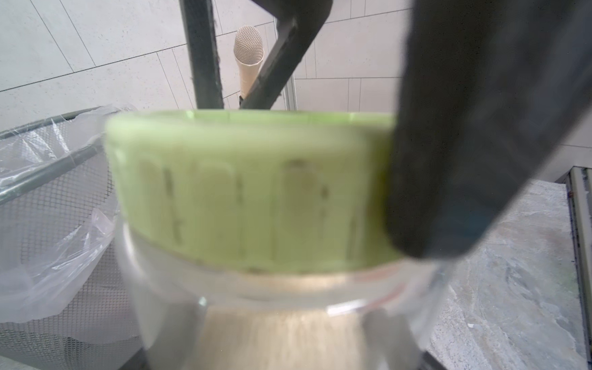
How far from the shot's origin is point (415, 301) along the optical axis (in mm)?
88

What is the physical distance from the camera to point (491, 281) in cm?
35.2

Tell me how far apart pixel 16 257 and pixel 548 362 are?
1.745 ft

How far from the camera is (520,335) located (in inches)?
11.46

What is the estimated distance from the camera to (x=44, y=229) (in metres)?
0.165

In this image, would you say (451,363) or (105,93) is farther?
(105,93)

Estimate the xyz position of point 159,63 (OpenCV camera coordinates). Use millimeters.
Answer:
(-304, -250, 501)

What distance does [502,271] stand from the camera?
1.190 feet

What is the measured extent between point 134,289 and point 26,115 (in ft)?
1.680

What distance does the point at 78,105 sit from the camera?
0.408 m

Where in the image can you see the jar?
(282, 305)

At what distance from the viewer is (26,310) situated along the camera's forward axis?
0.158 meters

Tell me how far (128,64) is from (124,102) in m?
0.071

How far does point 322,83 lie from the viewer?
777 millimetres

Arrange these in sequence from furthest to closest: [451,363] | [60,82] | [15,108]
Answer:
[60,82]
[15,108]
[451,363]

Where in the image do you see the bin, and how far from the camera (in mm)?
(71, 347), 237 mm

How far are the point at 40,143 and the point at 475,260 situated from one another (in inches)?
26.93

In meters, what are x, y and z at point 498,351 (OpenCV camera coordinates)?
(0.246, 0.190, 0.279)

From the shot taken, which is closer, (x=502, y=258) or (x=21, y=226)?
(x=21, y=226)
